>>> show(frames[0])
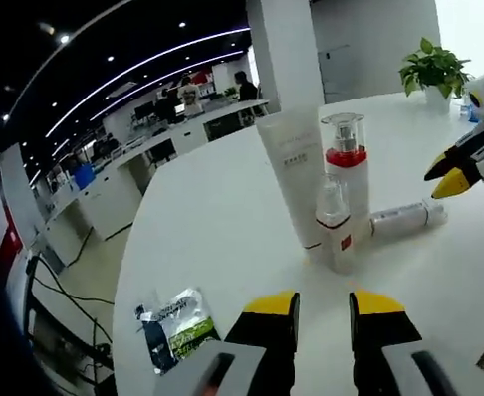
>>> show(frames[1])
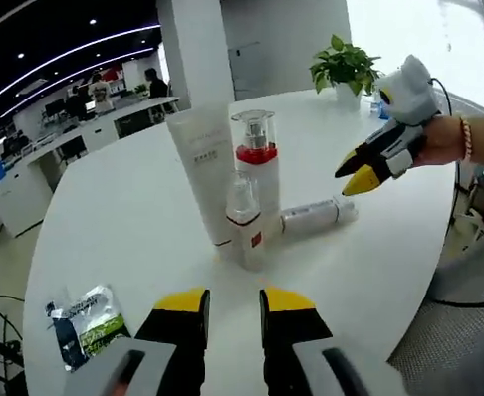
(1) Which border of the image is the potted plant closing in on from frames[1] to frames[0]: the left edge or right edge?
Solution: right edge
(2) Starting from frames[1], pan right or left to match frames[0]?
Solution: left
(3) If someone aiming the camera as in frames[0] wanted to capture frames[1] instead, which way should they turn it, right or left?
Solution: right
